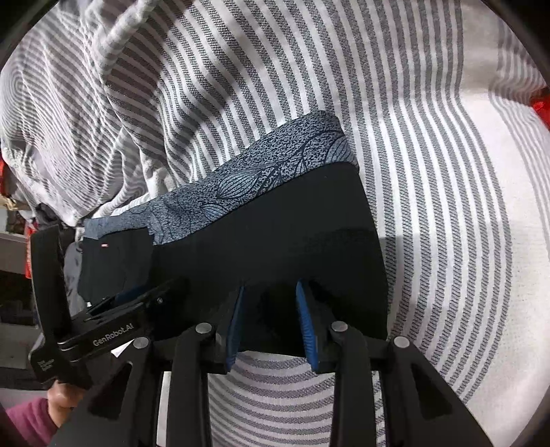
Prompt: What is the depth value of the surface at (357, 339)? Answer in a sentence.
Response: The z-distance from the camera to the surface at (357, 339) is 7.0 cm.

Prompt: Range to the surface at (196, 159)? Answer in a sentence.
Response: The distance from the camera to the surface at (196, 159) is 24.2 cm.

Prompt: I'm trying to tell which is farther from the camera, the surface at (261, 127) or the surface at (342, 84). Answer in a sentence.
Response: Comparing the surface at (261, 127) with the surface at (342, 84), the object at greater depth is the surface at (261, 127).

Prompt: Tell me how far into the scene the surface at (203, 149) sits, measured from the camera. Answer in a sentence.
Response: The scene depth at the surface at (203, 149) is 23.0 cm.

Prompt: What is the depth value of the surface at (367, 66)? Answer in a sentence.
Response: The surface at (367, 66) sits 12.0 cm from the camera.

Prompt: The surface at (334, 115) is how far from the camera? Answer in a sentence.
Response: The camera sees the surface at (334, 115) at a depth of 16.5 cm.

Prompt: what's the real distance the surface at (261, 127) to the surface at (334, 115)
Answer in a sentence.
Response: The distance of the surface at (261, 127) from the surface at (334, 115) is about 7.6 cm.

